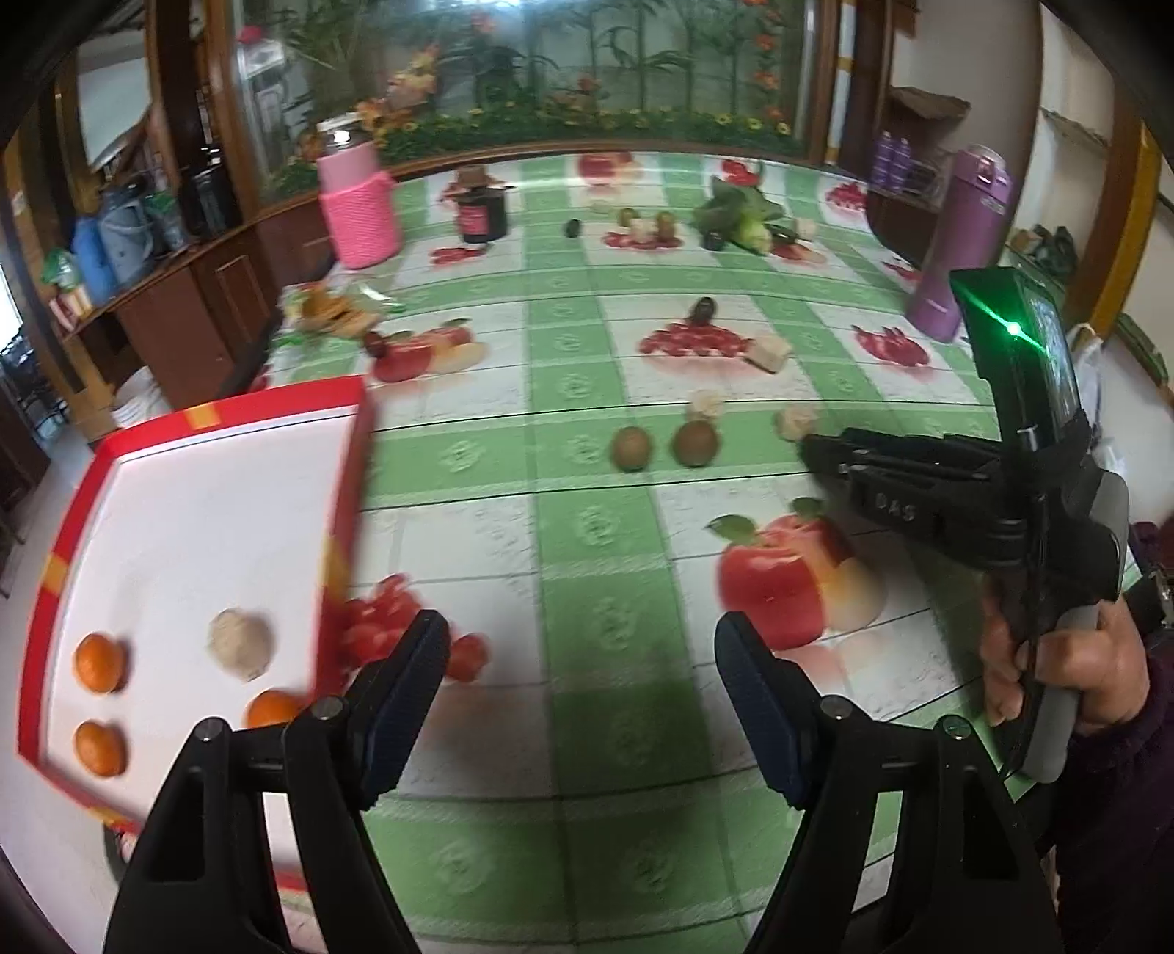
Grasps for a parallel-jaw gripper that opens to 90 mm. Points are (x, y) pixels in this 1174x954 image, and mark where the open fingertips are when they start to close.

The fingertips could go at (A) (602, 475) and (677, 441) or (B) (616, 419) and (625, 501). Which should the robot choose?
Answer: B

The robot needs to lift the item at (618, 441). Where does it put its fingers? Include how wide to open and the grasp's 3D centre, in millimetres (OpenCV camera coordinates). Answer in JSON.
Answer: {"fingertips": [[618, 418], [649, 500]], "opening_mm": 58, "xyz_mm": [26, -20, 230]}

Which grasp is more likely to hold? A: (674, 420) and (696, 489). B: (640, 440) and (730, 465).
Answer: A

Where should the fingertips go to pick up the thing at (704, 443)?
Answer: [[686, 411], [707, 500]]

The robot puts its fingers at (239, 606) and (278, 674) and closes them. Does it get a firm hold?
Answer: Yes

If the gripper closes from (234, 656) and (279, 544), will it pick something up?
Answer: No

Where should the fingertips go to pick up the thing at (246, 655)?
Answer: [[225, 694], [269, 605]]

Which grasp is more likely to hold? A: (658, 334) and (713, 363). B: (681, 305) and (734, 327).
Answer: B

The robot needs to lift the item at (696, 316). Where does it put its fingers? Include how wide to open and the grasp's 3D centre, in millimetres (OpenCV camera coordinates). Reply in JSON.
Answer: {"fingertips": [[684, 310], [723, 329]], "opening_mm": 36, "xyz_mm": [91, -133, 315]}

